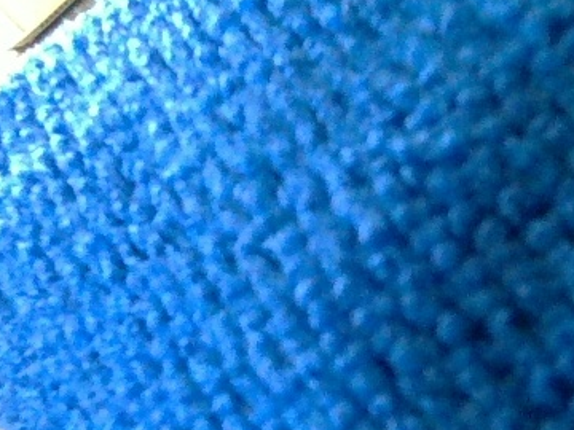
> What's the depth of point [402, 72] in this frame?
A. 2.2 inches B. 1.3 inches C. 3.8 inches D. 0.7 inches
A.
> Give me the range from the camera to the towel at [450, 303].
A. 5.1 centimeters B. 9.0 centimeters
A.
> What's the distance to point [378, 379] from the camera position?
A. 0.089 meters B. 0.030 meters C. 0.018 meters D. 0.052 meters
D.
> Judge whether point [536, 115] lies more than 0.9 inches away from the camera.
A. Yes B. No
A.
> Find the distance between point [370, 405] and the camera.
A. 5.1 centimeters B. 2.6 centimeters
A.
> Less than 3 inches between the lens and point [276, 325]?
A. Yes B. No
A.
